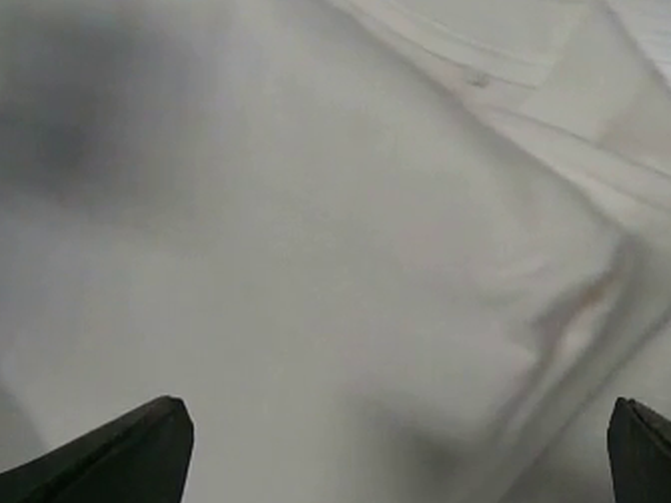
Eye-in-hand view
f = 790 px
[request] Need depth of the point at [168, 338] from the camera.
[reply] 13 in
[request] is the point at [64, 126] closer than 6 in to the camera
[reply] nope
[request] Could you estimate how far the point at [60, 34] is from the camera?
[reply] 15 in
[request] Tell me the distance from the viewpoint to the point at [24, 378].
[reply] 15 in
[request] Estimate depth: the point at [246, 498].
[reply] 12 in
[request] In three-dimensional space, how far apart are the point at [168, 338] and the point at [246, 498]?
[reply] 3 in
